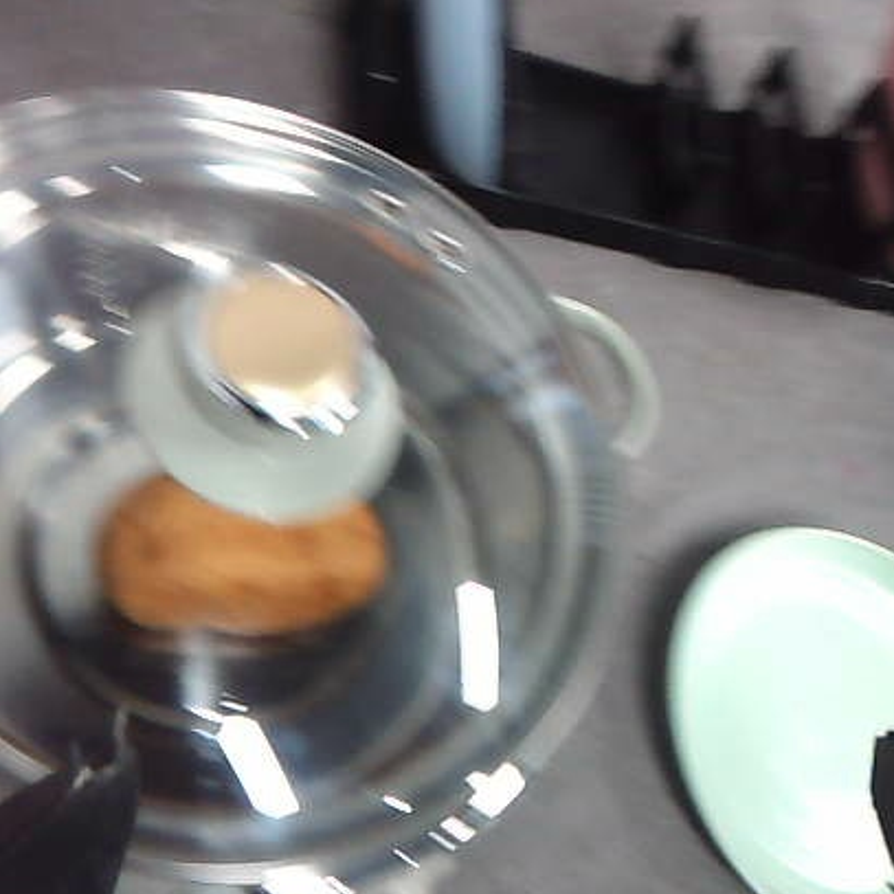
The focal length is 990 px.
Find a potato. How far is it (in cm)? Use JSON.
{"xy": [242, 554], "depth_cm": 32.6}
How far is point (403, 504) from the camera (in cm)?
41.6
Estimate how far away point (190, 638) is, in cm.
36.7
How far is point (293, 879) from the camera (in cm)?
26.0
